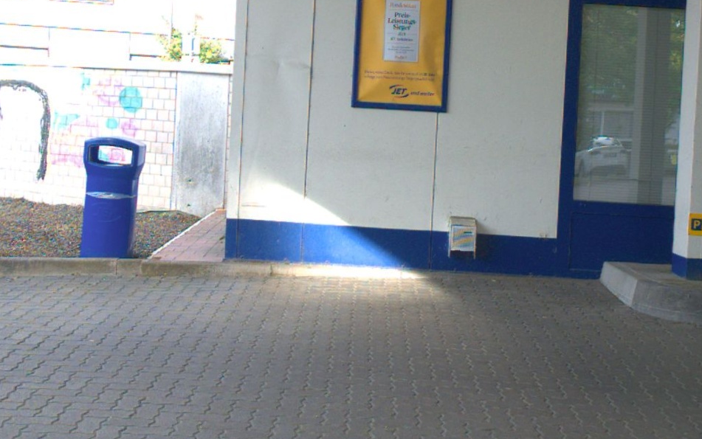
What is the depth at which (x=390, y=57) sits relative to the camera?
9.15 metres

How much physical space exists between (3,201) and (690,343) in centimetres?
1058

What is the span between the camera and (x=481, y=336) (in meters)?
7.43

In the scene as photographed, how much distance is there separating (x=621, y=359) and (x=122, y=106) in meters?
9.08

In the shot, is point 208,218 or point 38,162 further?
point 38,162

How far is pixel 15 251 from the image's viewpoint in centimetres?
997

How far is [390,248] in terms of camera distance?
30.7 feet

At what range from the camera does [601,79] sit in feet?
30.4

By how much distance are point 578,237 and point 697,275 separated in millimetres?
1173

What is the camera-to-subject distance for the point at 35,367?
6.41 meters

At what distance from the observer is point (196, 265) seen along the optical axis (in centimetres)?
919

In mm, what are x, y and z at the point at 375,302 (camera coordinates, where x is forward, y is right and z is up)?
(8309, 167, -543)

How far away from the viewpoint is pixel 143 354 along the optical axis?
265 inches

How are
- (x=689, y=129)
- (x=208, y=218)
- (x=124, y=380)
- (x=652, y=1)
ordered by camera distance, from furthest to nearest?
(x=208, y=218) > (x=652, y=1) > (x=689, y=129) > (x=124, y=380)

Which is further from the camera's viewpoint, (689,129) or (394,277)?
(394,277)

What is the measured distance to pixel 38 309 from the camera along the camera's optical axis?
26.2ft

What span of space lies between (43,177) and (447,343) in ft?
31.7

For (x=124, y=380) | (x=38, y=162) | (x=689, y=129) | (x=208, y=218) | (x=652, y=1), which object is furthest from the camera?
(x=38, y=162)

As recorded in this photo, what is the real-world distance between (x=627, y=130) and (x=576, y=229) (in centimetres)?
84

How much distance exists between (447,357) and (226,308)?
6.16ft

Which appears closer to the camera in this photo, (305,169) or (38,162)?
(305,169)

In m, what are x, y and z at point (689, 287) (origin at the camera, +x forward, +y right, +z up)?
(7.95, 2.25, -0.43)

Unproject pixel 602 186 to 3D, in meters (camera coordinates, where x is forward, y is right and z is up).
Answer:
(9.34, 1.97, 0.25)
